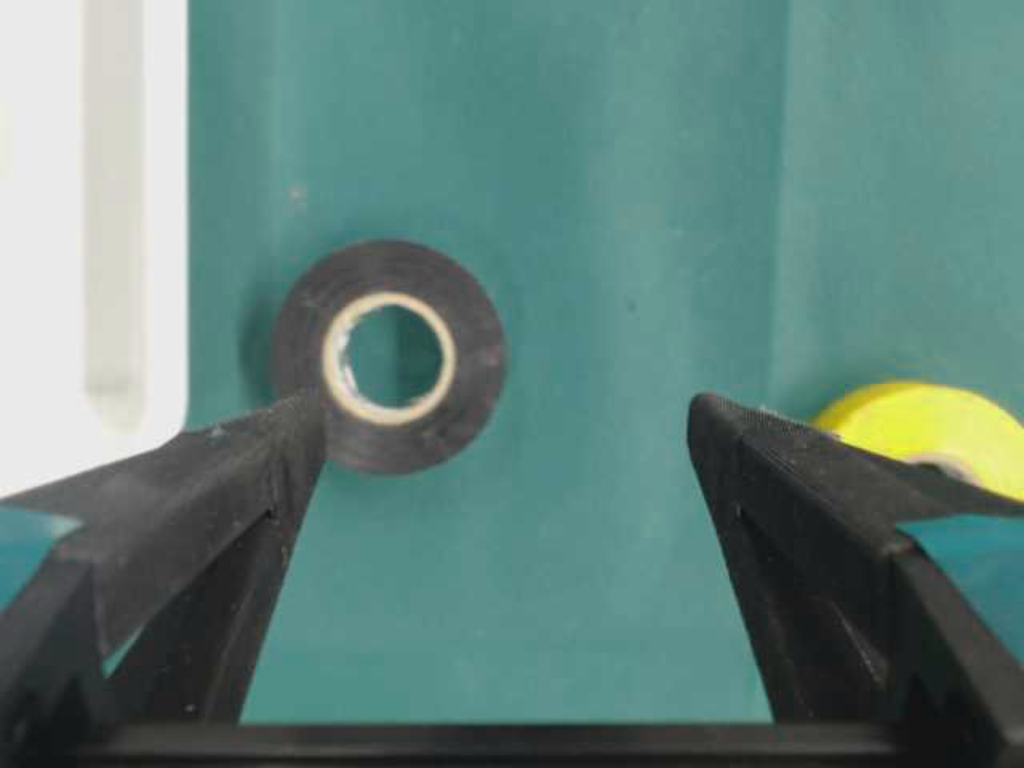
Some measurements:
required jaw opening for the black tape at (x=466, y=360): 6.5 cm
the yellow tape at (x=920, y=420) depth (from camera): 29.0 cm
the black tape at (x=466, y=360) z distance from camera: 28.5 cm
